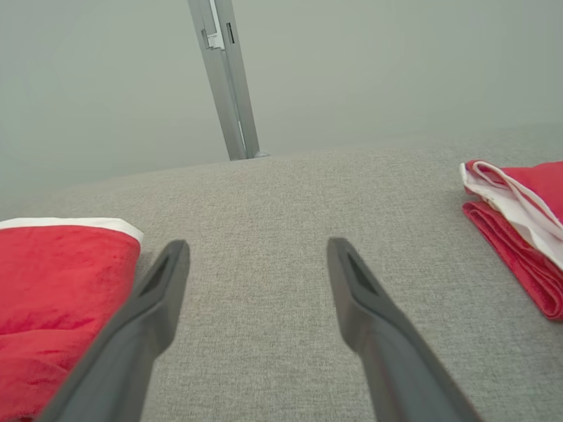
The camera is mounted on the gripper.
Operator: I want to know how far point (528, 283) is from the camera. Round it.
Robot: 22 cm
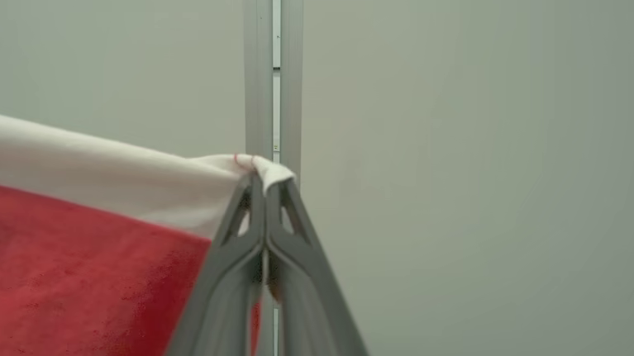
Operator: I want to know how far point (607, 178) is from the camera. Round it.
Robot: 45 cm
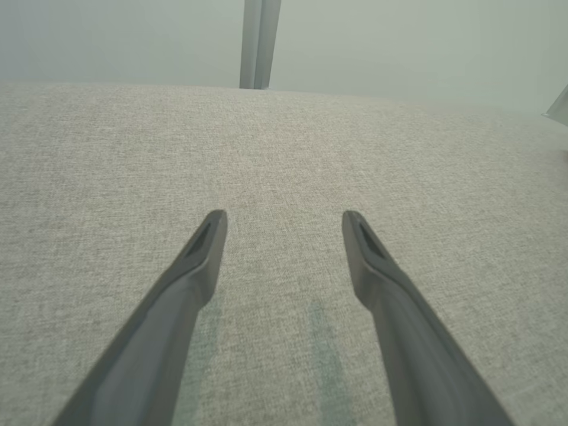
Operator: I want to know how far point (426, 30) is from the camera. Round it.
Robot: 62 cm
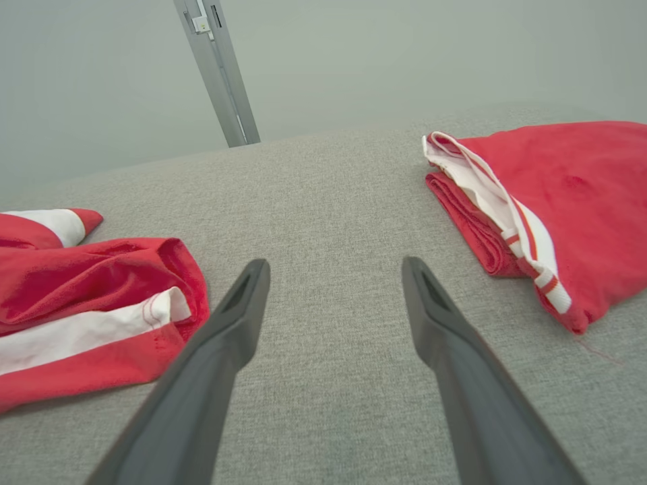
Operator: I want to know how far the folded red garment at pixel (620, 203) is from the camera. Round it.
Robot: 19 cm
